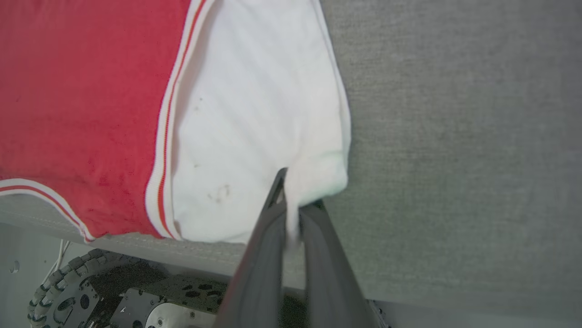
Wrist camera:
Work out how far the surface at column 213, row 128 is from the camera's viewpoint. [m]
0.127 meters
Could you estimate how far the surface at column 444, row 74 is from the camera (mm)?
96 millimeters
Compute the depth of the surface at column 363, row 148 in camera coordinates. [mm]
103 millimeters
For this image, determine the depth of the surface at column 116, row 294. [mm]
371 millimeters
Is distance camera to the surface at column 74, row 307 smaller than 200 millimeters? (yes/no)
no
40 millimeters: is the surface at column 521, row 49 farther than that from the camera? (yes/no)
yes
